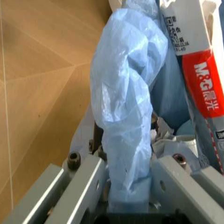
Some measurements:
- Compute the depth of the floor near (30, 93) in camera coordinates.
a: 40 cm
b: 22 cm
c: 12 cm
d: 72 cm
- a
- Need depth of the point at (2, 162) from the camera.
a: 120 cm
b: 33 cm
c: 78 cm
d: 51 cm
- b
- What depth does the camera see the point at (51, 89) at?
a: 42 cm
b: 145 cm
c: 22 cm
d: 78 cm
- a
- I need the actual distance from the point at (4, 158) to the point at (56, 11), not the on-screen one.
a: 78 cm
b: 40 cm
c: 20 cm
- b
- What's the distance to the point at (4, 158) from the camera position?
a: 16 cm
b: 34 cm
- b
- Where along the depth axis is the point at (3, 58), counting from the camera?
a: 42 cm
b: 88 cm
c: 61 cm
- a
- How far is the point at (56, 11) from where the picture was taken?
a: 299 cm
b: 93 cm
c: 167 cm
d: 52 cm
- d
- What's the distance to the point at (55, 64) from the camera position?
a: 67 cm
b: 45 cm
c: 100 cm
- b
